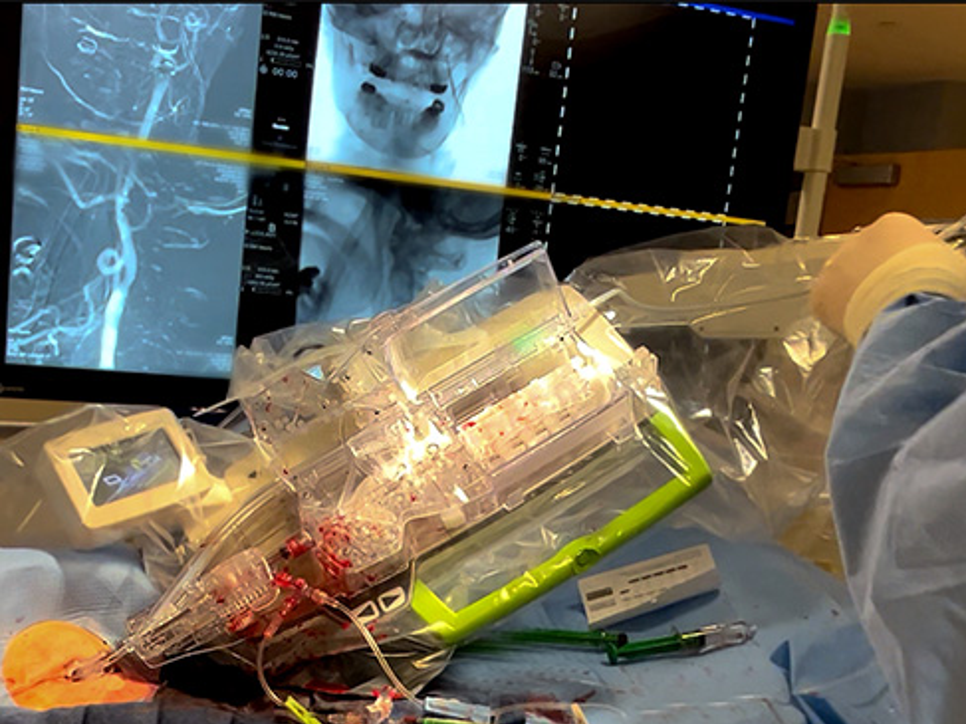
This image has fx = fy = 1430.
How far off is the surgical glove at (885, 274) from whoever took this picture in mm? Answer in JSON.
=> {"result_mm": 1136}
